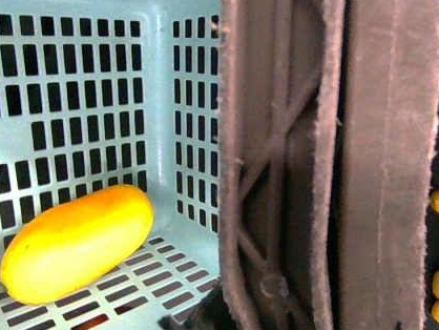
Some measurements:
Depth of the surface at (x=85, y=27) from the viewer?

12.3 in

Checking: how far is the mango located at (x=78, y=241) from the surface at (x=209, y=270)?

3.9 in

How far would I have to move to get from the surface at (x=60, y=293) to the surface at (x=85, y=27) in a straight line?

7.4 in

